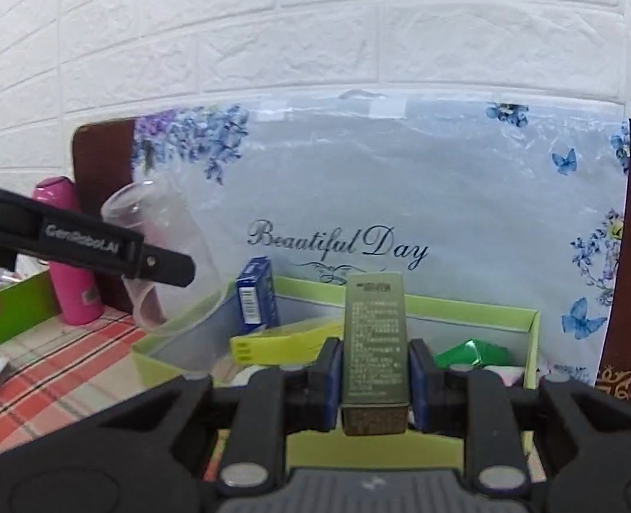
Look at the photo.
Question: How far does the camera sit from pixel (448, 90) (centimeters)? Round it.
Answer: about 32cm

Question: How far does the camera sit from pixel (567, 115) (centimeters)? Round it.
Answer: about 27cm

Question: How far does the camera sit from pixel (59, 232) (centimeters)? Round it.
Answer: about 15cm

Question: How far does the camera sit from pixel (224, 256) (centimeters)? Round it.
Answer: about 45cm

Question: How far does the camera sit from pixel (215, 333) (centimeters)? Round it.
Answer: about 40cm

Question: How far does the camera sit from pixel (396, 176) (centimeters)? Round it.
Answer: about 34cm

Question: What's the camera depth reading for pixel (368, 240) (centimeters)? Round it.
Answer: about 37cm

Question: What is the Euclidean distance between pixel (448, 90) and pixel (224, 256) (centimeters)? Round it.
Answer: about 27cm

